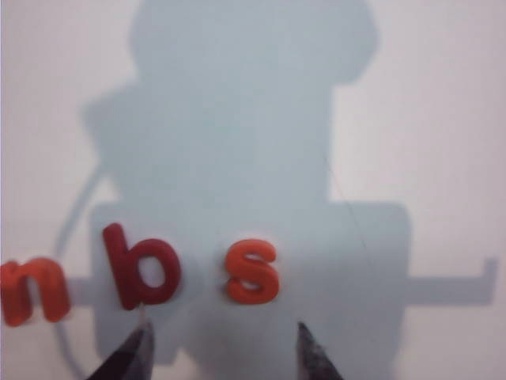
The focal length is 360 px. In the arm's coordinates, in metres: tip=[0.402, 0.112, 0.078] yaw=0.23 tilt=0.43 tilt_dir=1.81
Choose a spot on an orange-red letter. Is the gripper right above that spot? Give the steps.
Orange-red letter: at (245, 268)
Going straight down, the gripper lands at: (235, 278)
Error right in the picture ≈ 0.004 m
Error up in the picture ≈ 0.003 m
Picture right, in the arm's axes = (cos(yaw), sin(yaw)) = (cos(0.23), sin(0.23)) = (0.974, 0.228)
Picture up, in the arm's axes = (-sin(yaw), cos(yaw)) = (-0.228, 0.974)
Move = error right × picture right + error up × picture up = 0.004 × (0.974, 0.228) + 0.003 × (-0.228, 0.974) = (0.003, 0.004) m
Target = tip + move = (0.402, 0.112) + (0.003, 0.004) = (0.405, 0.116) m
Distance to move = √(0.003² + 0.004²) = 0.005 m
Lined up (within 0.02 m)? 0.005 < 0.02, so yes
